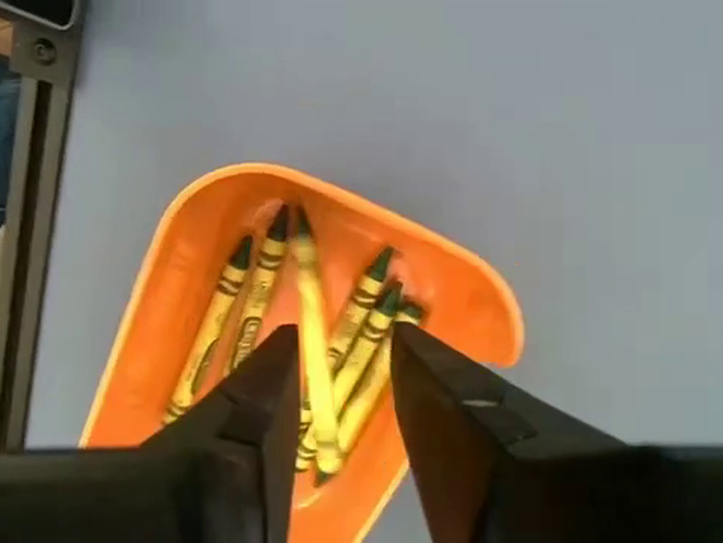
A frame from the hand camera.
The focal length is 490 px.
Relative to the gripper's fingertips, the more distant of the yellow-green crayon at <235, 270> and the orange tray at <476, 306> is the yellow-green crayon.
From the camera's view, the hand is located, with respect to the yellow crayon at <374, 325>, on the left.
